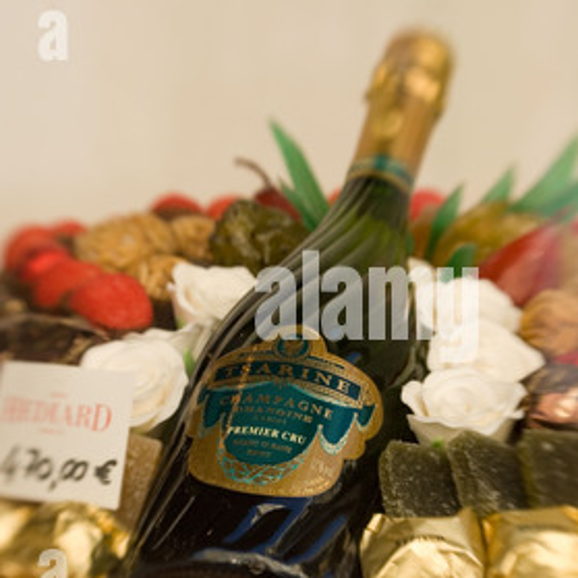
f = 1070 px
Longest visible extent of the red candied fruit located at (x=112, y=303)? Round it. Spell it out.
Four centimetres
